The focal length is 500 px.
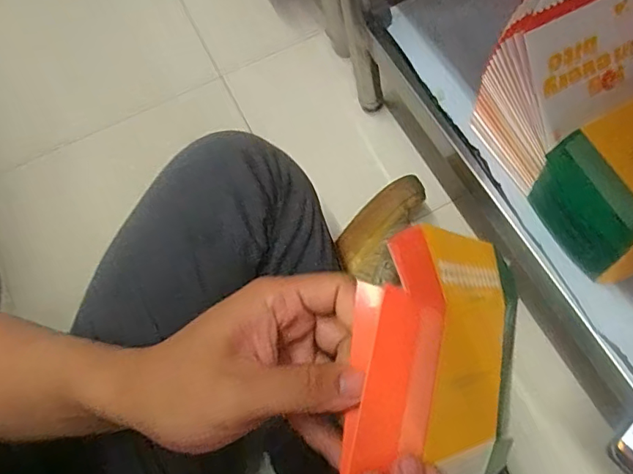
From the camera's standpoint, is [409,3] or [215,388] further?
[409,3]

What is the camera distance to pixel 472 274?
0.30 meters

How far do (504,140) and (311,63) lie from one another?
0.50m

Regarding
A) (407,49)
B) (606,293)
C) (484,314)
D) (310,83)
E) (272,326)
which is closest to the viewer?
(272,326)

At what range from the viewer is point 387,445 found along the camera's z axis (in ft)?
0.82

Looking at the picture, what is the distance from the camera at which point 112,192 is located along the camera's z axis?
95.7cm

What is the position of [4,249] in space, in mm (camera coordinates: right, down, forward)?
(-512, 19, 937)

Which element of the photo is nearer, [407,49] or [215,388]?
[215,388]

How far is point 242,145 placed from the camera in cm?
50.0

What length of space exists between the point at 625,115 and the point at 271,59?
650 millimetres

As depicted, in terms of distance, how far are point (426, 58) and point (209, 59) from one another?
1.483ft

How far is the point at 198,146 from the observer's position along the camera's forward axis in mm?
502

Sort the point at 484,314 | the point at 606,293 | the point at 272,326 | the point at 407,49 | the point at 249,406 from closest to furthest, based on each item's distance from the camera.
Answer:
the point at 249,406, the point at 272,326, the point at 484,314, the point at 606,293, the point at 407,49

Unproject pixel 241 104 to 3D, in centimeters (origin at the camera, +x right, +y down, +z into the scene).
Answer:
(-12.8, -23.9, 93.4)

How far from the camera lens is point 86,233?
0.98m

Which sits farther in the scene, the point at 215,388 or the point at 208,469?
the point at 208,469

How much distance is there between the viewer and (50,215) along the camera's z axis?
0.94 m

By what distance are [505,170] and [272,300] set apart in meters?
0.33

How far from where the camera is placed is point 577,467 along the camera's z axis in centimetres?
54.5

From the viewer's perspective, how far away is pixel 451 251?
291 mm

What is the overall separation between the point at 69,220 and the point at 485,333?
0.84 meters

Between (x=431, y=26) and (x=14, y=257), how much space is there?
78.6 cm

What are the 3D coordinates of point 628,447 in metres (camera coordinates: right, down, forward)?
(0.259, 0.175, 0.384)
